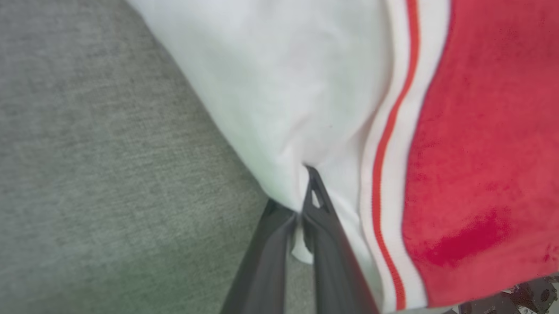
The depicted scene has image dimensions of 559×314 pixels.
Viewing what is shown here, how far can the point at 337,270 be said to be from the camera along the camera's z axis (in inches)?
2.42

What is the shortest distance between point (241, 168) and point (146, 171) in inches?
1.07

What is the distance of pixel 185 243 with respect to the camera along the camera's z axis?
0.272 feet

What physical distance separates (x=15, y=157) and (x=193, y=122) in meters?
0.047

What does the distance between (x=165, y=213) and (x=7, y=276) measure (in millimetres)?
48

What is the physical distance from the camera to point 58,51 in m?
0.065

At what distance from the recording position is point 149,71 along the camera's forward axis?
7.1cm

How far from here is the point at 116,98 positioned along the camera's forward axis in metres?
0.070

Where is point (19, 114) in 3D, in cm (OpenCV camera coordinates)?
(-6.7, -1.1, 6.6)

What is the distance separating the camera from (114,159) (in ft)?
0.240

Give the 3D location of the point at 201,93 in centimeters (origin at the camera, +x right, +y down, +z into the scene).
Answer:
(-2.3, -1.9, 7.7)

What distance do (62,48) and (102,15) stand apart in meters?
0.013

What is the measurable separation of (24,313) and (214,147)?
0.252 ft

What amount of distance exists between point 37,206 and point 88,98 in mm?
33

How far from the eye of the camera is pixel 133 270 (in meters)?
0.081

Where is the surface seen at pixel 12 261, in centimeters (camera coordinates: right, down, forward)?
(-7.6, 3.0, 7.2)

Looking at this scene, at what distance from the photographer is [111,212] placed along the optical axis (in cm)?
7.6

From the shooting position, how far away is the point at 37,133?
0.222 ft
